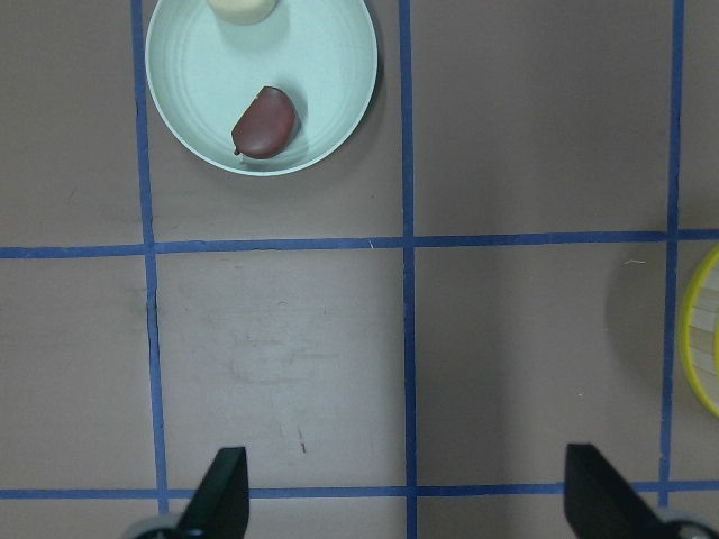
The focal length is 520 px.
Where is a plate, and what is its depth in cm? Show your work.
Location: (208, 64)
Edge pixels: (149, 88), (373, 88)
Span in pixels = 373 - 149 = 224 px
Real span ~ 19.3 cm
Depth = focal length * real span / span in pixels = 520 * 19.3 / 224 = 44.8 cm
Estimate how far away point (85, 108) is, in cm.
47.5
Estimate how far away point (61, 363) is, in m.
0.495
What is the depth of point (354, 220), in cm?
47.8
